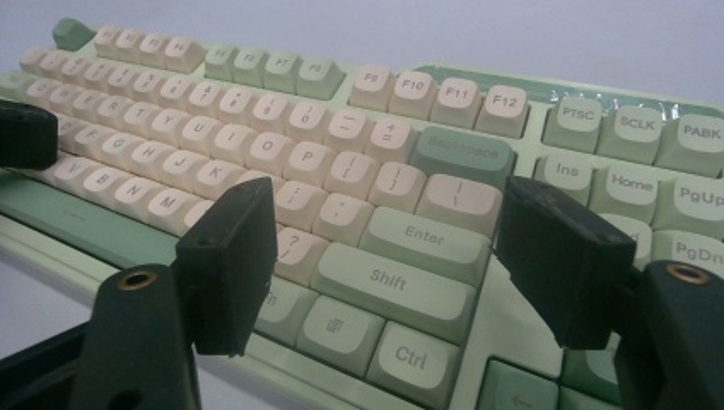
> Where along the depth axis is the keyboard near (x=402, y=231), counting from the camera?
4.9 inches
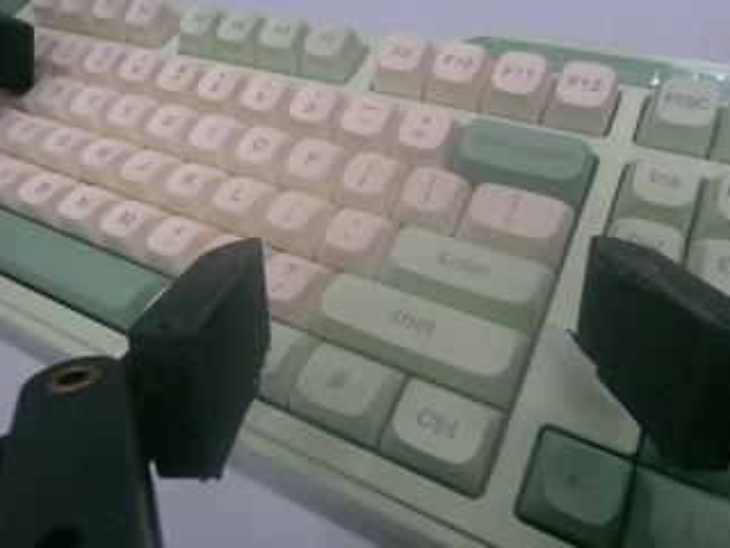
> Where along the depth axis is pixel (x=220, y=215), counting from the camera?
5.7 inches
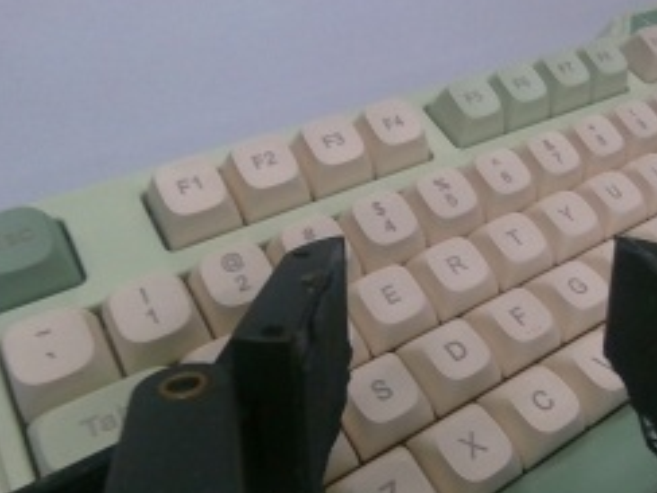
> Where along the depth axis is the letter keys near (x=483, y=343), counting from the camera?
4.9 inches
